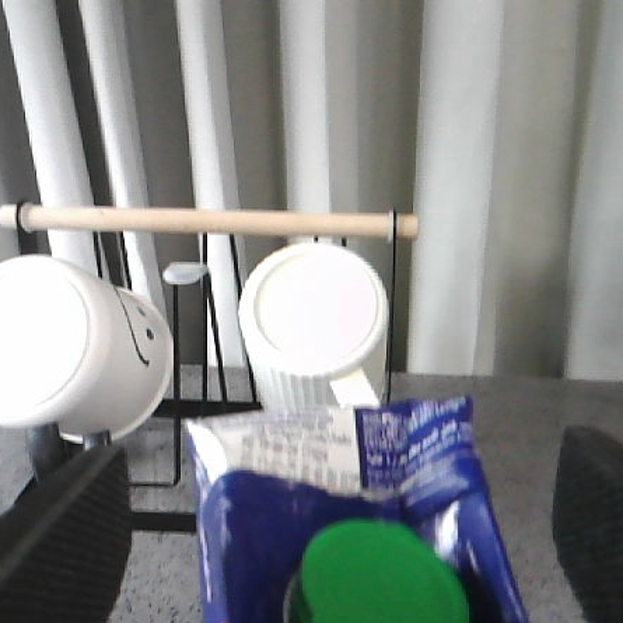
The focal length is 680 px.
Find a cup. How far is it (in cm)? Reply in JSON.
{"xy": [49, 343], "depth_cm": 33.3}
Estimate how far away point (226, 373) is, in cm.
57.9
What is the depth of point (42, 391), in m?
0.33
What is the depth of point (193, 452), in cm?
14.5
